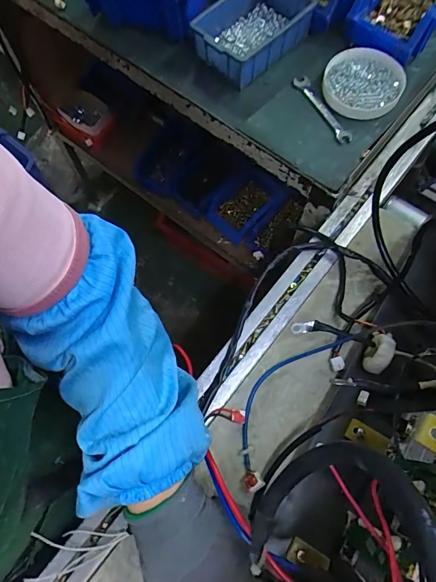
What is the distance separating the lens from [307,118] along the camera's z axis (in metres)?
0.53

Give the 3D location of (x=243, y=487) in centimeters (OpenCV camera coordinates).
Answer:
(2.6, 19.9, 39.8)

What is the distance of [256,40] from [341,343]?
0.46 m

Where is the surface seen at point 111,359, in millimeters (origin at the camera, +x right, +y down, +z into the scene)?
(-78, 50, 287)

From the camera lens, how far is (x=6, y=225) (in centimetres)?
22.2

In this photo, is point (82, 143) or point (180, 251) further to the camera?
point (180, 251)

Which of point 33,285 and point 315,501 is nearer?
point 33,285

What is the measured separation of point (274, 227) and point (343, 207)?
377 millimetres

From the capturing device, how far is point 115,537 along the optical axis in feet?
1.27

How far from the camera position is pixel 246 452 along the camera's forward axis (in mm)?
410

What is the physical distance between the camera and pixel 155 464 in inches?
11.20

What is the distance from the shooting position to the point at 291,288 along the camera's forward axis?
486 millimetres

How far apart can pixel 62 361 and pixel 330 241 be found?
34.4 centimetres

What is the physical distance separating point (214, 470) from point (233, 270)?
842 mm

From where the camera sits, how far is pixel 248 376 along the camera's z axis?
443 mm

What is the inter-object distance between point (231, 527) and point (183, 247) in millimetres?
924

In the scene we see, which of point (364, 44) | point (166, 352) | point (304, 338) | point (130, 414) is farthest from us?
point (364, 44)

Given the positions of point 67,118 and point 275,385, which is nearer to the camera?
point 275,385

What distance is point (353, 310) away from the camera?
18.39 inches

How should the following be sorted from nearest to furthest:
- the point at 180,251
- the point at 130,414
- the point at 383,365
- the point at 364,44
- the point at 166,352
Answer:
1. the point at 130,414
2. the point at 166,352
3. the point at 383,365
4. the point at 364,44
5. the point at 180,251

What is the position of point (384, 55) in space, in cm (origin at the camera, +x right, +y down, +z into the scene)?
(23.3, -33.0, 55.2)

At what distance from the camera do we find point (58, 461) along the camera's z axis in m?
0.36

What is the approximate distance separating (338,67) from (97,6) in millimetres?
342
